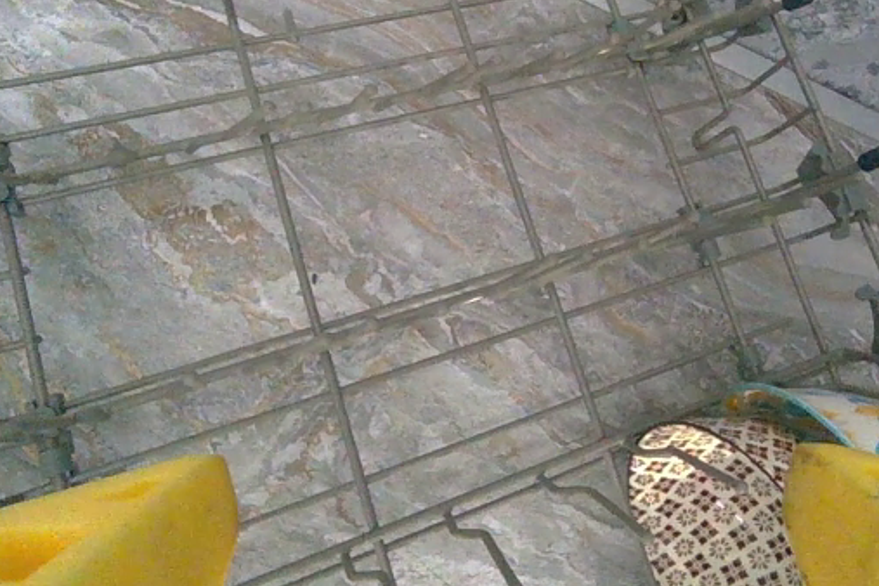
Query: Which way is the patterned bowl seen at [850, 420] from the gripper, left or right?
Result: right
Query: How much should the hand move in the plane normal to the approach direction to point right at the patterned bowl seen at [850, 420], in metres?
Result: 0.128 to the right / 0.099 down
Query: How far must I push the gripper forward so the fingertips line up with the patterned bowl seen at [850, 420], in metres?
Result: 0.124
